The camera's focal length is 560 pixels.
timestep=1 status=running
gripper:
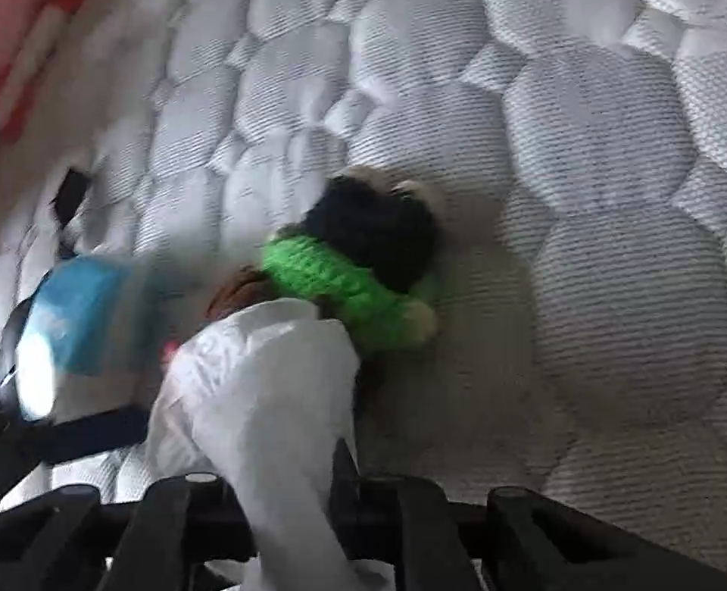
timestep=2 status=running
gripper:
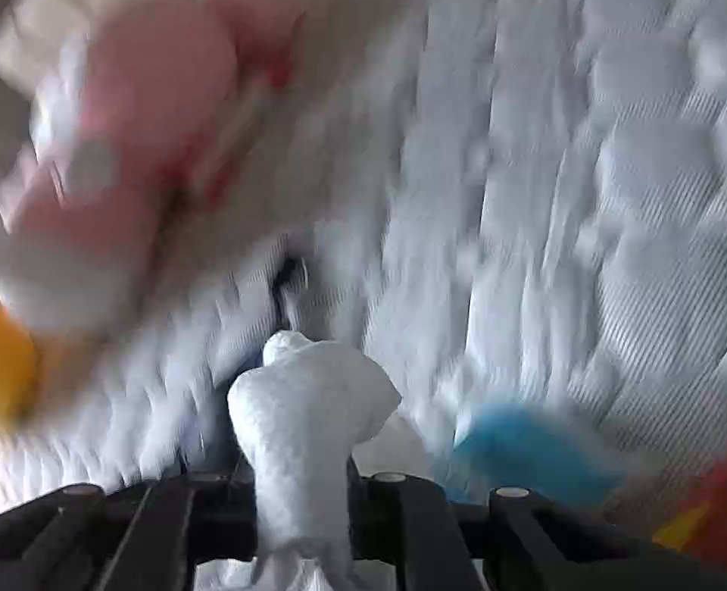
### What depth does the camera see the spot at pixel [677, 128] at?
10 inches

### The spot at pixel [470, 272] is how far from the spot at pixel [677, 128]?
6 inches

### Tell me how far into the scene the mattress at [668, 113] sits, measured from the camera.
10 inches

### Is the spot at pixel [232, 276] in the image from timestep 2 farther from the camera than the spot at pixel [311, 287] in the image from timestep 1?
Yep

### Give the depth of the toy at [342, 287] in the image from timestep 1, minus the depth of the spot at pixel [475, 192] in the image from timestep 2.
-6 inches

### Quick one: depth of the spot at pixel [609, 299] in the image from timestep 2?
10 inches

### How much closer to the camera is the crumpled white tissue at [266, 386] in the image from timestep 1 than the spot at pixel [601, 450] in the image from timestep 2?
4 inches

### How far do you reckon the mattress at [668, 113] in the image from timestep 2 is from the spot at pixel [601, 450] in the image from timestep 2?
7 inches

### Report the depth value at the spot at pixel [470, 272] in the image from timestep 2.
12 inches

